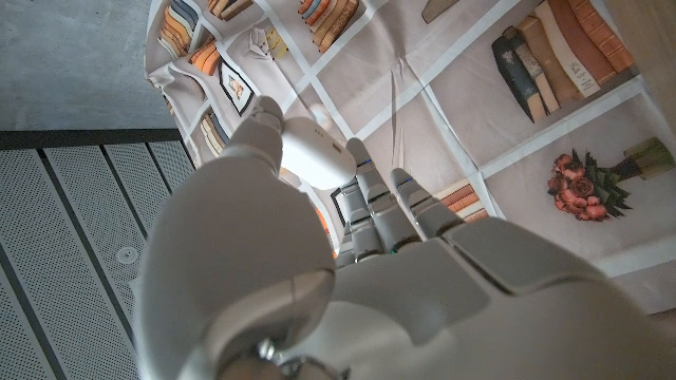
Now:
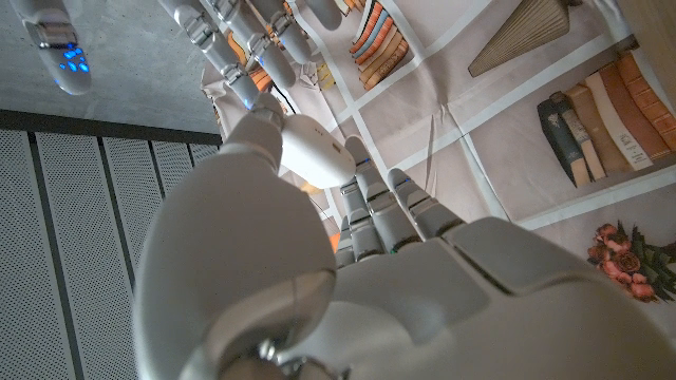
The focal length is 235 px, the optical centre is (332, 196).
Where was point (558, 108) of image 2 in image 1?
[511, 44]
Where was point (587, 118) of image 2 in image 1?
[539, 51]
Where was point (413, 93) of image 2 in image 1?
[370, 49]
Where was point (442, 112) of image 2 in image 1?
[400, 66]
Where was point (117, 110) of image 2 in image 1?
[54, 115]
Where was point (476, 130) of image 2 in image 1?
[436, 79]
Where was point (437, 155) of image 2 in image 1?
[401, 112]
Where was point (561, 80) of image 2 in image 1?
[512, 14]
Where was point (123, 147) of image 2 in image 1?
[71, 156]
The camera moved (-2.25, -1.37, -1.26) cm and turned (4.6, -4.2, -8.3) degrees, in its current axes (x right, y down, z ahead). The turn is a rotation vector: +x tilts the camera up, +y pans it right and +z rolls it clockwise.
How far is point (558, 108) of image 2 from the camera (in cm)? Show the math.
In image 1: (511, 44)
Lens distortion: small, but non-square pixels can throw off triangulation
Depth ≈ 32.2 cm
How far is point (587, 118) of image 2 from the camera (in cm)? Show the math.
In image 1: (539, 51)
Lens distortion: small, but non-square pixels can throw off triangulation
Depth ≈ 31.4 cm
